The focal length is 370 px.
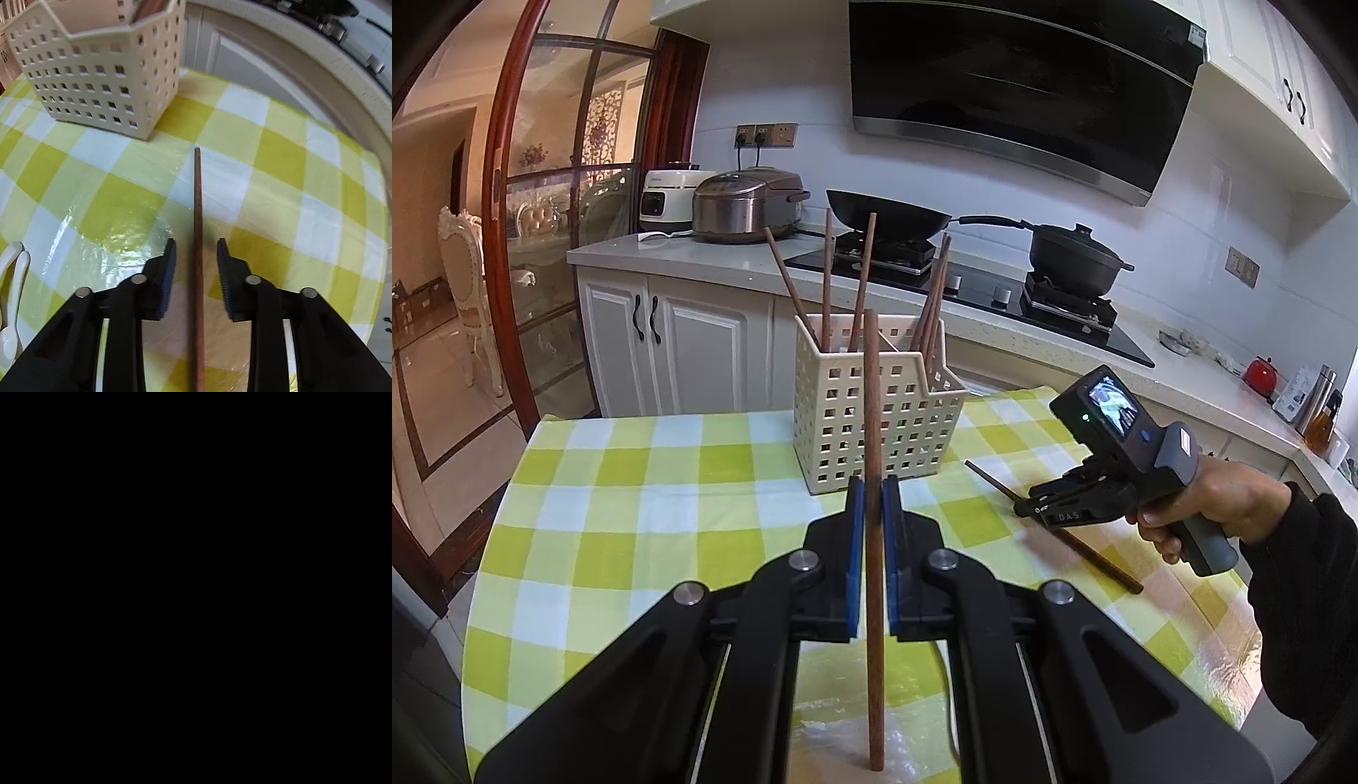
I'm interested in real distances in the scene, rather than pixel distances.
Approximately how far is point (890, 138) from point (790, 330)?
777 millimetres

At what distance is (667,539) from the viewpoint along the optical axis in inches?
10.41

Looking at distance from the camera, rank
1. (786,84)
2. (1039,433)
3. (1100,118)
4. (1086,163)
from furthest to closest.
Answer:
(786,84) → (1086,163) → (1100,118) → (1039,433)

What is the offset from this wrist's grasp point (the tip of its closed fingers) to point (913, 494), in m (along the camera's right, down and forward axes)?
(0.041, 0.064, 0.235)

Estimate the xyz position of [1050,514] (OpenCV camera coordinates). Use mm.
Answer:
(145, 96, 271)

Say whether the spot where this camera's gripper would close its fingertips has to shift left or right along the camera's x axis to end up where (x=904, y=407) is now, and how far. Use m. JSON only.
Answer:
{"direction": "right", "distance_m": 0.028}

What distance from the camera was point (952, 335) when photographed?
0.628 m

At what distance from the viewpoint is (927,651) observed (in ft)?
0.731

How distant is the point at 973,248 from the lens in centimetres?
109.4

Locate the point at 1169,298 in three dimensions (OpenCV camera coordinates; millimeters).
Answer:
(1019, -342, 945)

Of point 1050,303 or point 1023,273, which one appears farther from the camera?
point 1023,273

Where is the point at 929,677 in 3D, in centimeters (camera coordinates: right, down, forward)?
(4.0, 19.6, 20.3)

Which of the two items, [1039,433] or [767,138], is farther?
[767,138]

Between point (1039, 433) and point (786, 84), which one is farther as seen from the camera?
point (786, 84)

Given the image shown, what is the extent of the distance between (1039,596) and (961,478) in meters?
0.344

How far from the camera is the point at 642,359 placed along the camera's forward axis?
0.912 m

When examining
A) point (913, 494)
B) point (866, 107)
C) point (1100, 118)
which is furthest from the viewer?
point (866, 107)

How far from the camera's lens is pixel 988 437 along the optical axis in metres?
0.472

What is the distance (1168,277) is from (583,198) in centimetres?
207.2

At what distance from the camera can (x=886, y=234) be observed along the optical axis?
2.643 ft

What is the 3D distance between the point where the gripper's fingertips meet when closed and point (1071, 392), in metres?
0.195

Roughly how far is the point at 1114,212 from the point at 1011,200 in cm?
34.8

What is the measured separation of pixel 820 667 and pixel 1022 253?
3.893ft

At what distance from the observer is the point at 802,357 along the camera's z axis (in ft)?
1.019

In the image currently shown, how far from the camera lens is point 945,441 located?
366 mm

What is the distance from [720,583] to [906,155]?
1.209 m

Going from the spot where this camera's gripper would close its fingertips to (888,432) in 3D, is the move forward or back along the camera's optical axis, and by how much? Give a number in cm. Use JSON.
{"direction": "forward", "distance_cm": 19.9}
